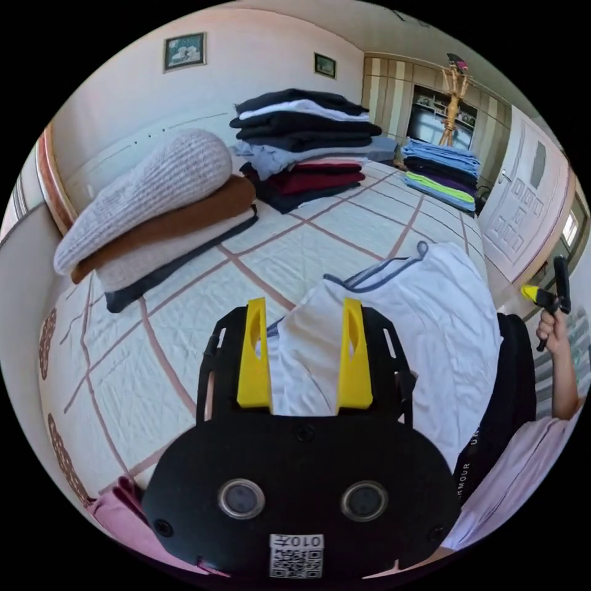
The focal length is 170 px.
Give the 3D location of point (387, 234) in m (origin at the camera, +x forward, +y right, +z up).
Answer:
(0.431, 0.257, 0.191)

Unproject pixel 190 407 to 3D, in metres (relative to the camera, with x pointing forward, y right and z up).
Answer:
(0.203, -0.161, -0.158)

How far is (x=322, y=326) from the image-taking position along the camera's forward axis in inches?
10.88

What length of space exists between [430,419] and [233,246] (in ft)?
1.734

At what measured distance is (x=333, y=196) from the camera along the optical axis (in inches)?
22.45

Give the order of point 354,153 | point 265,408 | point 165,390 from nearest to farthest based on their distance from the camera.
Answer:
point 265,408 < point 165,390 < point 354,153

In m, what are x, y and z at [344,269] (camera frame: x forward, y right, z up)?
(0.350, 0.099, 0.067)

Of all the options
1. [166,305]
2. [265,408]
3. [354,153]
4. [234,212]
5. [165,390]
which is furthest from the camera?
[354,153]

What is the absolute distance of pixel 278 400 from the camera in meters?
0.216

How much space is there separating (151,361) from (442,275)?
658 mm

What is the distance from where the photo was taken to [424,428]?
0.176 metres

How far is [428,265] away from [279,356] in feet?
1.338

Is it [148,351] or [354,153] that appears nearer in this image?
[148,351]

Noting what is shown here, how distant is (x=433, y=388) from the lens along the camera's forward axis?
0.208 m

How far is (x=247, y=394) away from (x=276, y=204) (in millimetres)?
553

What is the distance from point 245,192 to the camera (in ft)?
1.182

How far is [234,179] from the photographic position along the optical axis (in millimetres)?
341

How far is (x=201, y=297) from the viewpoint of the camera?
0.312m

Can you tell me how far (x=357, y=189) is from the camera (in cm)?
63.2

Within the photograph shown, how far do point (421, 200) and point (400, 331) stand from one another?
0.813 m

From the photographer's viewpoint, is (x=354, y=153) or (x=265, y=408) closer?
(x=265, y=408)

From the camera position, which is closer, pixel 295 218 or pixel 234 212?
pixel 234 212

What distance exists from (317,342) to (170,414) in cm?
26.5
